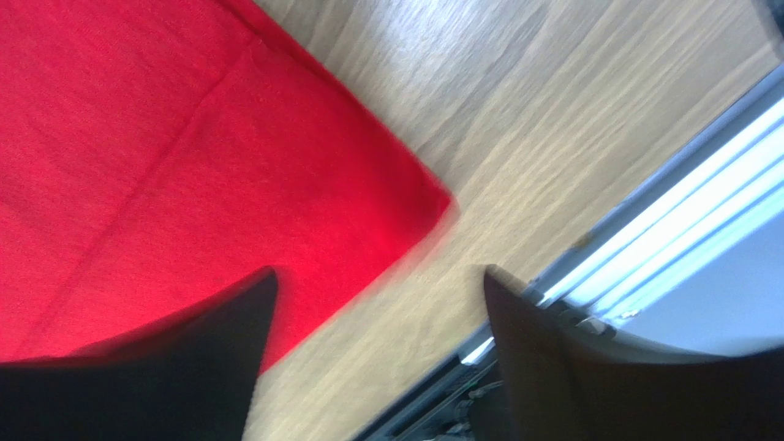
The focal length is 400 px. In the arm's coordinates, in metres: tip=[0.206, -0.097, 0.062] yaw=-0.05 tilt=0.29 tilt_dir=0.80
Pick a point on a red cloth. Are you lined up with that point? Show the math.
Red cloth: pixel (203, 166)
Going straight down, the gripper lands at: (361, 201)
Offset right in the image ≈ -0.064 m
Offset up in the image ≈ 0.027 m
Image right, in the arm's axes = (cos(yaw), sin(yaw)) = (cos(-0.05), sin(-0.05)) = (0.999, -0.050)
Image up, in the arm's axes = (-sin(yaw), cos(yaw)) = (0.050, 0.999)
Move = offset right × image right + offset up × image up = -0.064 × (0.999, -0.050) + 0.027 × (0.050, 0.999) = (-0.063, 0.030) m
New position = tip + move = (0.206, -0.097) + (-0.063, 0.030) = (0.143, -0.067) m
Distance to move = √((-0.063)² + 0.030²) = 0.070 m
Lined up (within 0.02 m)? 0.070 ≥ 0.02, so no
